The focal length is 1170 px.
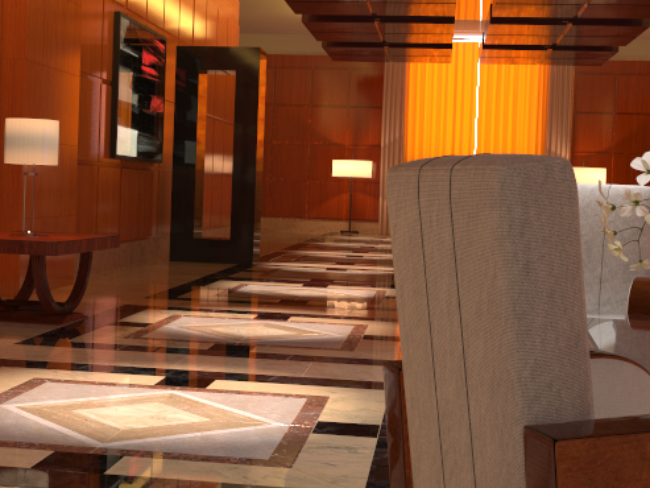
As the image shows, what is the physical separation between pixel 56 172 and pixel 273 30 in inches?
613

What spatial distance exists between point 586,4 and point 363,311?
297 inches

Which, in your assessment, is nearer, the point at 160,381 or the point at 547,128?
the point at 160,381

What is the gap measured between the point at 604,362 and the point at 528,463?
26.9 inches

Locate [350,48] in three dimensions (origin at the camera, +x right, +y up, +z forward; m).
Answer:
(0.42, 3.29, 19.63)

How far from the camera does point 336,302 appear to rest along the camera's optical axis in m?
9.35

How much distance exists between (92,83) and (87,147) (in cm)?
60

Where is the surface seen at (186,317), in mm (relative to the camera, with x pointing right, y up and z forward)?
(-939, -496, 7886)

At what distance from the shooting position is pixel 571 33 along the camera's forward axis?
56.3 feet

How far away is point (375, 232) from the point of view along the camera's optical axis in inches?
981

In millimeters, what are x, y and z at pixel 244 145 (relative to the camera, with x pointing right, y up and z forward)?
(-926, 1128, 13366)

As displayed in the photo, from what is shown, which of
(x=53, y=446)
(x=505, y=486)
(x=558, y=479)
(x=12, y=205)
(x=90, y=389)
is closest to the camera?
(x=558, y=479)

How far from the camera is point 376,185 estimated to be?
24.8 metres

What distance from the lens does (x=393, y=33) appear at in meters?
17.7

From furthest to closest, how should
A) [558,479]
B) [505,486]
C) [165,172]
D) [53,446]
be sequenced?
1. [165,172]
2. [53,446]
3. [505,486]
4. [558,479]

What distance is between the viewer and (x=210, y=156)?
16.5 m

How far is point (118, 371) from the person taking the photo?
5.52 m

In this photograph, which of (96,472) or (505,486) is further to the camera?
(96,472)

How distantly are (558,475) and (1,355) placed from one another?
4662mm

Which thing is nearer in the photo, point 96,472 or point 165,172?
point 96,472

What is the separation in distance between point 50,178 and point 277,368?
4.15 metres

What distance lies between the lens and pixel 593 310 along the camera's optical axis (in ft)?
16.5

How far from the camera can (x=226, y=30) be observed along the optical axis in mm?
17337
